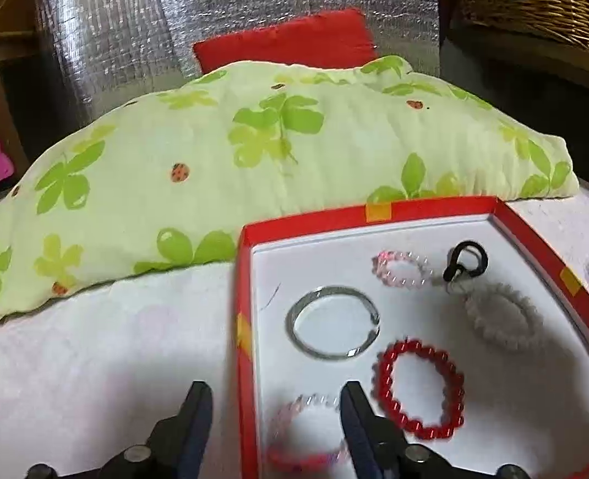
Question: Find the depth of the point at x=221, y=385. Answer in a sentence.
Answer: Looking through the camera, the point at x=221, y=385 is about 0.202 m away.

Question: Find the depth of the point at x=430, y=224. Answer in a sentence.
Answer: Looking through the camera, the point at x=430, y=224 is about 0.317 m away.

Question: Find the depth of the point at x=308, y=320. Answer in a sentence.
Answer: Looking through the camera, the point at x=308, y=320 is about 0.235 m away.

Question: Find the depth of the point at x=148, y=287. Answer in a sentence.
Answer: Looking through the camera, the point at x=148, y=287 is about 0.300 m away.

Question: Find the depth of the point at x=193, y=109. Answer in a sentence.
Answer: Looking through the camera, the point at x=193, y=109 is about 0.350 m away.

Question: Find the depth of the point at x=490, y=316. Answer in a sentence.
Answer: Looking through the camera, the point at x=490, y=316 is about 0.217 m away.

